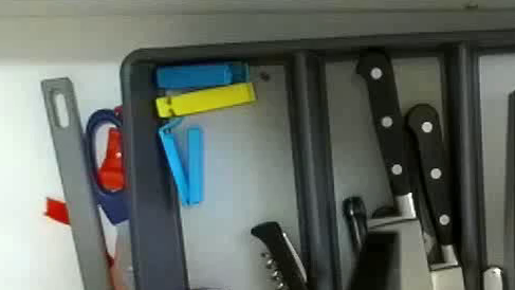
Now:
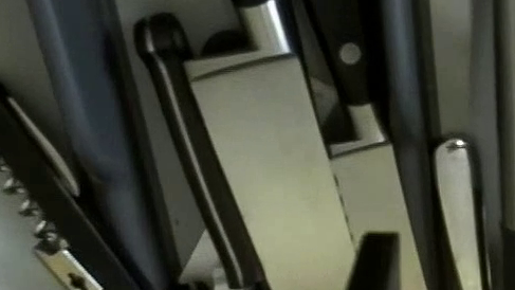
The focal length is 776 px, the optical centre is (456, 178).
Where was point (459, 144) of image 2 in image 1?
[496, 271]
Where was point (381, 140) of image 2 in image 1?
[456, 264]
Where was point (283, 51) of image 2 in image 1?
[412, 216]
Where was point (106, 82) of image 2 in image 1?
[327, 227]
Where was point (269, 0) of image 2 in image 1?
[409, 193]
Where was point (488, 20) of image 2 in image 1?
[513, 207]
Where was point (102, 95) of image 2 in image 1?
[326, 233]
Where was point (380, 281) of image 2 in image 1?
on the gripper
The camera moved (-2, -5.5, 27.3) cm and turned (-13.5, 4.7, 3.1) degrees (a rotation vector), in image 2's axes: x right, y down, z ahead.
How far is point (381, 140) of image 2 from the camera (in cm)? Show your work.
In image 1: (456, 264)
Lens distortion: small
Without the rotation = (456, 264) rotated by (13.5, -4.7, -3.1) degrees = (392, 82)
Parallax in y = 82 - 140 = -58 px
Pixels from centre = 82 - 178 = -96 px
Depth = (focal length × move down - pixels from centre × move ahead) / parallax = (776 × (-5.5) - (-96) × 27.3) / (-58) = (-4268 - (-2620.8)) / (-58) = -1647.2 / (-58) = 28.4 cm
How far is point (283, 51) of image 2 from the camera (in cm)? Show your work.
In image 1: (412, 216)
Lens distortion: small
Without the rotation = (412, 216) rotated by (13.5, -4.7, -3.1) degrees = (343, 35)
Parallax in x = 343 - 283 = 60 px
Pixels from centre = 343 - 456 = -113 px
Depth = (focal length × move right - pixels from centre × move ahead) / parallax = (776 × (-2) - (-113) × 27.3) / 60 = (-1552 - (-3084.9)) / 60 = 1532.9 / 60 = 25.5 cm
